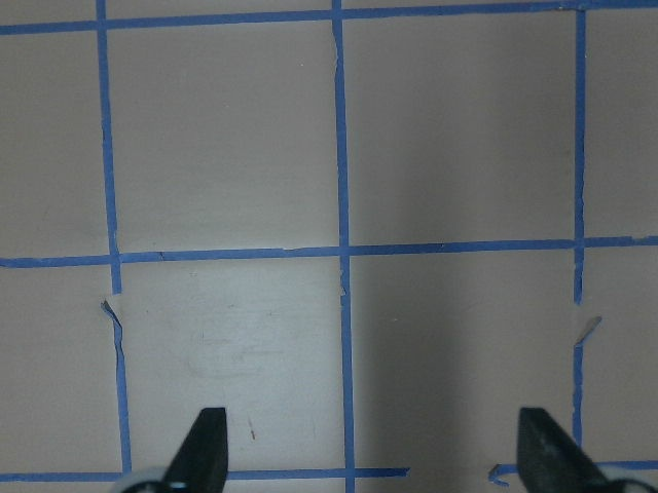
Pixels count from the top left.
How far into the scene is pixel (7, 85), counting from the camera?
49.0 cm
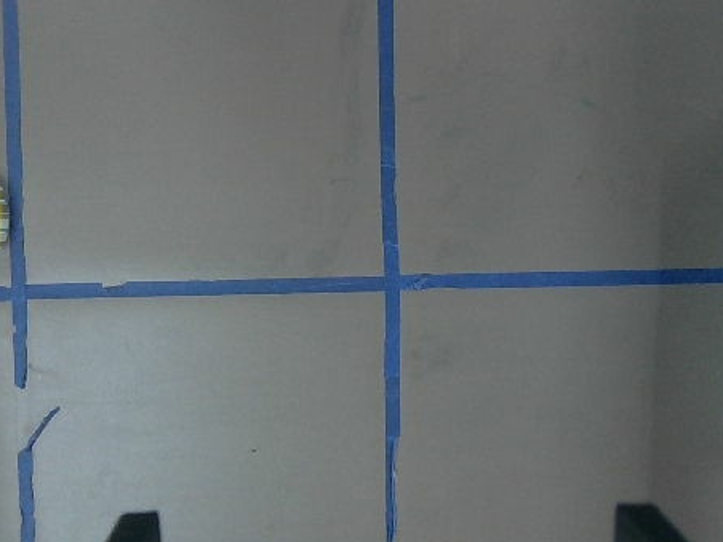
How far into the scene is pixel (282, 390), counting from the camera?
49.1 cm
